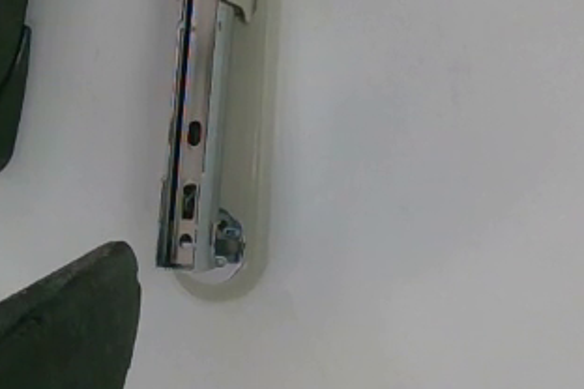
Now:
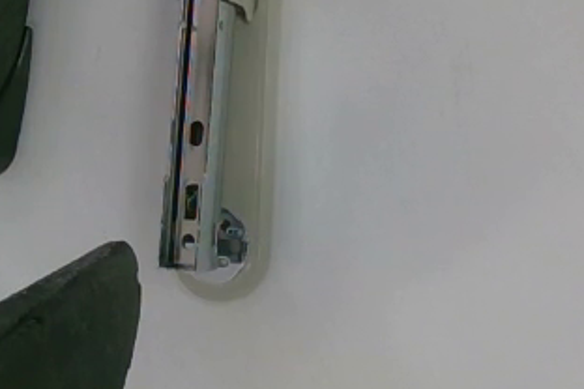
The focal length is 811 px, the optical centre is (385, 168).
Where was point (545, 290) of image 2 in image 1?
[541, 292]
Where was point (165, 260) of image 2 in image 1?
[163, 260]
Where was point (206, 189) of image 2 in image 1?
[204, 189]
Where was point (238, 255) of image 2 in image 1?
[235, 255]
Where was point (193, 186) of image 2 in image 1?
[191, 185]
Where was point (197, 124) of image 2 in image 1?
[195, 124]
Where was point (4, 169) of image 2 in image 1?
[2, 168]
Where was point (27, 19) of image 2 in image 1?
[25, 17]
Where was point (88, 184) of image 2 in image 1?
[86, 183]
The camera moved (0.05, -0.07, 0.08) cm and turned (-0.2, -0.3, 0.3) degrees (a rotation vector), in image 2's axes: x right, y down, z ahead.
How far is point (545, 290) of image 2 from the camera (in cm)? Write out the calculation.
Match in image 1: (541, 292)
Lens distortion: small
Without the rotation = (541, 292) rotated by (0.2, 0.3, -0.3) degrees = (546, 288)
Parallax in y = 288 − 290 = -2 px, too small to triangulate
Depth by eye ≈ 27.1 cm
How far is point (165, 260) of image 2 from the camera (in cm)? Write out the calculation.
Match in image 1: (163, 260)
Lens distortion: small
Without the rotation = (163, 260) rotated by (0.2, 0.3, -0.3) degrees = (168, 258)
Parallax in x = 168 − 165 = 3 px, too small to triangulate
Depth by eye ≈ 27.5 cm
